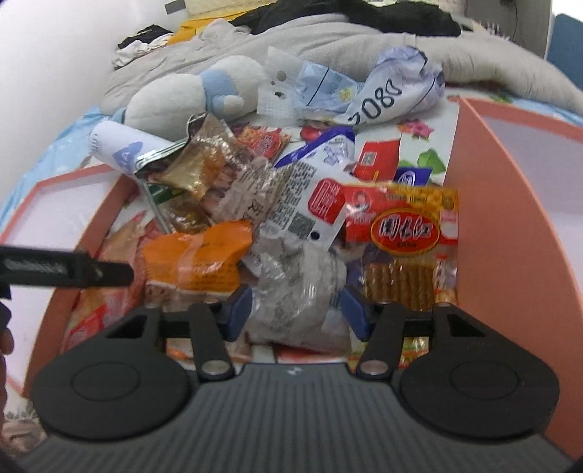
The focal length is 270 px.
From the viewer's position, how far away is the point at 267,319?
167 millimetres

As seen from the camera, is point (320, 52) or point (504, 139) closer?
point (504, 139)

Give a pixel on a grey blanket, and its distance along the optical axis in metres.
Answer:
(328, 32), 0.435 metres

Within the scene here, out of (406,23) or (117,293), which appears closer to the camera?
(117,293)

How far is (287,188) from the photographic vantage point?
0.21 m

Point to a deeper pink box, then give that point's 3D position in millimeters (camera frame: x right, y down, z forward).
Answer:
(528, 218), at (107, -3, 91)

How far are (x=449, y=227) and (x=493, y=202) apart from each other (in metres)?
0.06

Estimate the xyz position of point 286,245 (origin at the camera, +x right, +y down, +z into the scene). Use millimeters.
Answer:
(-7, 15, 195)

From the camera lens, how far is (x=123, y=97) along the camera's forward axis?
53.2 centimetres

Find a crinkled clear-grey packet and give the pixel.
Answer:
(295, 291)

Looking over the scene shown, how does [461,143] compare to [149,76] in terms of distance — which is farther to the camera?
[149,76]

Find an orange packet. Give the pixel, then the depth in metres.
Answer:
(200,254), 0.182 metres

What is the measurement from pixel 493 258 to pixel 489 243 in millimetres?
12

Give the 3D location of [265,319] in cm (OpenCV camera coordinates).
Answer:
(-2.0, 6.2, 16.8)

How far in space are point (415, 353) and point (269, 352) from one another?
9.8 cm

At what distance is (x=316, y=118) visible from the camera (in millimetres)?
337

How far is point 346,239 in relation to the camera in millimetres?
186

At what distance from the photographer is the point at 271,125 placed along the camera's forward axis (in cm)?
37.6

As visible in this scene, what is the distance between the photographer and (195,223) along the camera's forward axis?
0.22 m

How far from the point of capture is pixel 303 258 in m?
0.19

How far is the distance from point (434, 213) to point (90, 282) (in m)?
0.23
